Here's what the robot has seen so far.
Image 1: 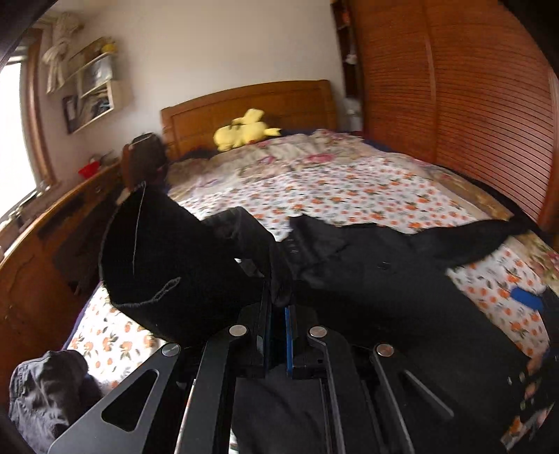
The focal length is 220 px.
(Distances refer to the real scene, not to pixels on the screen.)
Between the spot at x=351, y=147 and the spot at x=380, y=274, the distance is 4 ft.
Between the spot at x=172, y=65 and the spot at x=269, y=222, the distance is 6 ft.
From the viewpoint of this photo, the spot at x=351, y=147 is 4 ft away.
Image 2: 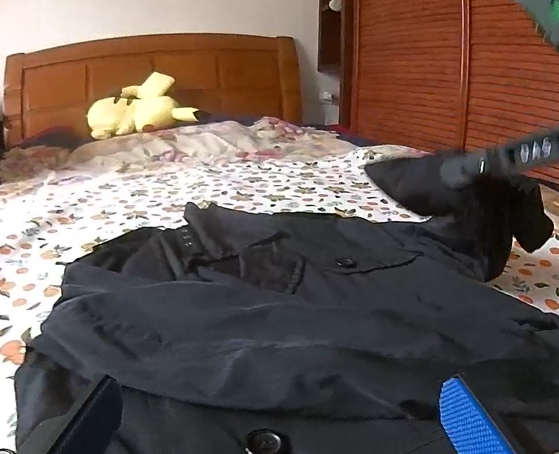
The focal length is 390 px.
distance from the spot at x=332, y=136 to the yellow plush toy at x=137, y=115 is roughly 3 ft
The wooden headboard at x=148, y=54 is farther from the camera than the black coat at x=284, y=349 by 5 ft.
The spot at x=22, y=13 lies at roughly 5 ft from the camera.
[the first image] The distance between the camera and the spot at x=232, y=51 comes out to 4 ft.
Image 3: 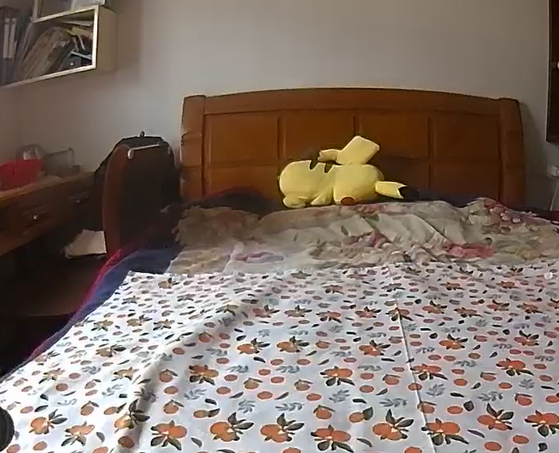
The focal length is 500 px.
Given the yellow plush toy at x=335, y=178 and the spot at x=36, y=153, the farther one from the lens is the spot at x=36, y=153.
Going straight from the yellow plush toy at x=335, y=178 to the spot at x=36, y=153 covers 5 ft.
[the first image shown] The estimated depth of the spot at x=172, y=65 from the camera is 4 ft.
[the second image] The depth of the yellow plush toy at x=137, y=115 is 5 ft.
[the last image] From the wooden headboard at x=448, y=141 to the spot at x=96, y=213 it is 5 ft.
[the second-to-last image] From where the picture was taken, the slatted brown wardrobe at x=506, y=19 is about 3 ft away.
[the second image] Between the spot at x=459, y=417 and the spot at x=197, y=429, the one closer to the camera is the spot at x=459, y=417.
